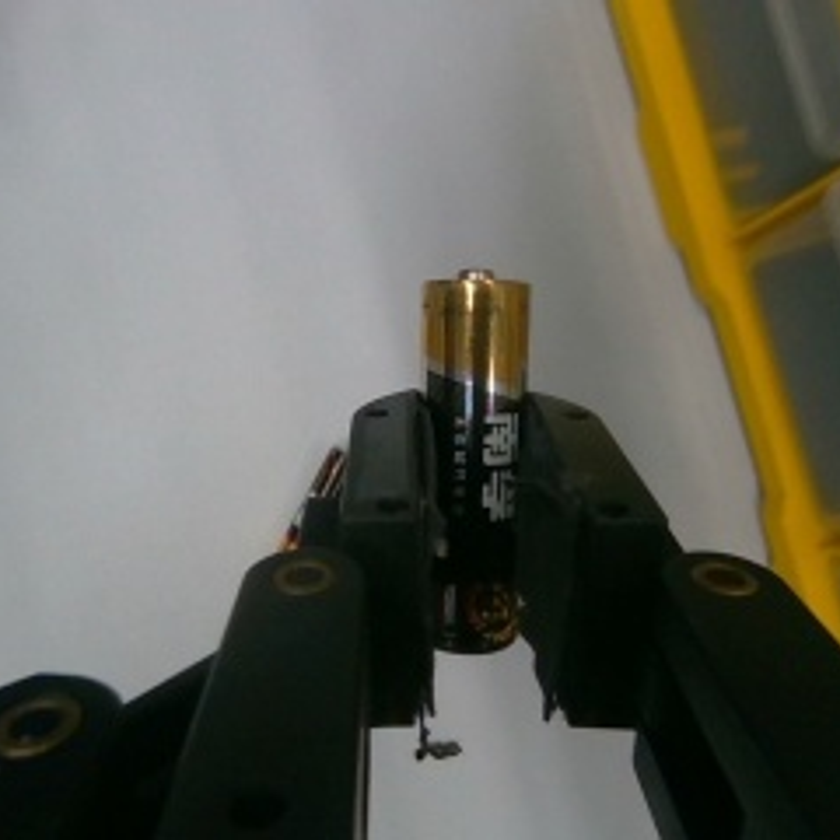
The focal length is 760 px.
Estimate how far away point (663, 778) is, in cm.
7.0
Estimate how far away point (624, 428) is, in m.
0.307
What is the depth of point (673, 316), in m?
0.313
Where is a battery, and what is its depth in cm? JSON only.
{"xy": [474, 306], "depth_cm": 9.7}
